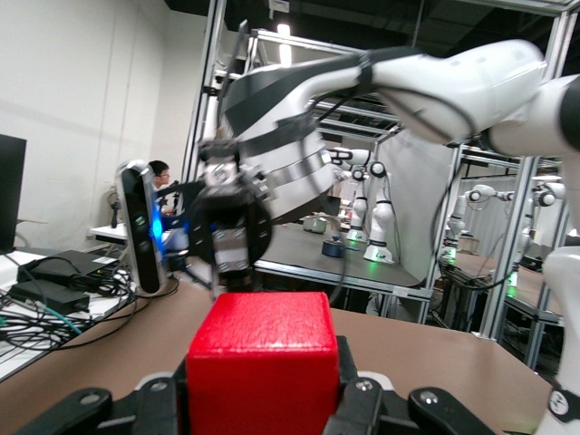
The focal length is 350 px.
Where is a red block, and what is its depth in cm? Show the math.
Position in the image: (263, 357)
Edges: (187, 363), (337, 363)
Size in the image = 337 − 187 = 150 px
Real size ≈ 5.0 cm
Depth = focal length × real size / size in the image = 350 × 5.0 / 150 = 11.7 cm
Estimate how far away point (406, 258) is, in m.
2.555
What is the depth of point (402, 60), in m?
0.406
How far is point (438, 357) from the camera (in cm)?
102.5
